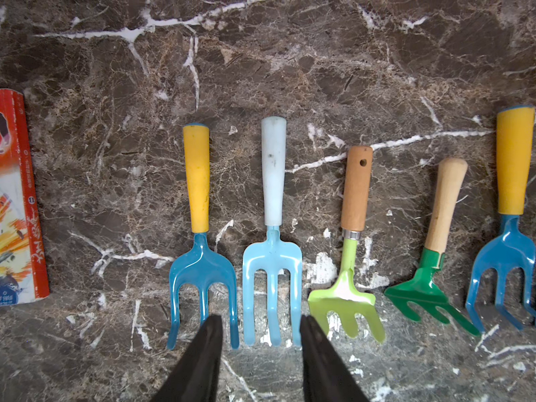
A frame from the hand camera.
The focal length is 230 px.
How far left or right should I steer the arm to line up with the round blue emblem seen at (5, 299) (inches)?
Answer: I'd say 10.2 in left.
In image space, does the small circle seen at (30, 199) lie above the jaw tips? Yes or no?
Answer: Yes.
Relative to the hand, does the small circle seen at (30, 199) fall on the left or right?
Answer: Should be left.
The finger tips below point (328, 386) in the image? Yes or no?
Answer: No.
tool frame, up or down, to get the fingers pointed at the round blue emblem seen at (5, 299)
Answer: You'd move down.
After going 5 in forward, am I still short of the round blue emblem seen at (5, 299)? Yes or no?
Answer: No
